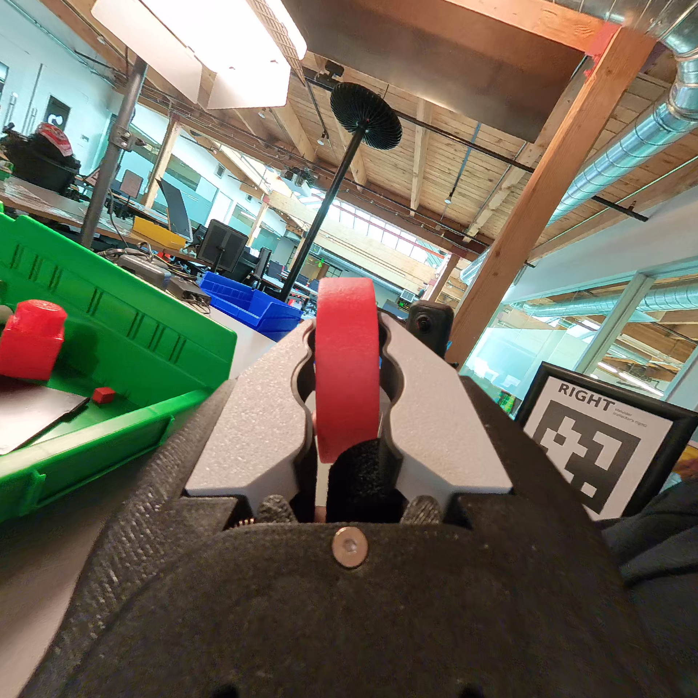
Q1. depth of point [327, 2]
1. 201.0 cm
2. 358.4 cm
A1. 1

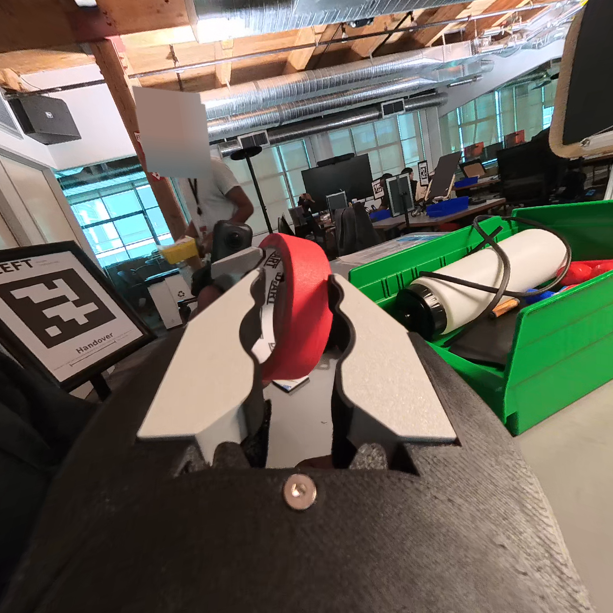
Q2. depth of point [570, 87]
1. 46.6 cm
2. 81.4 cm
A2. 1

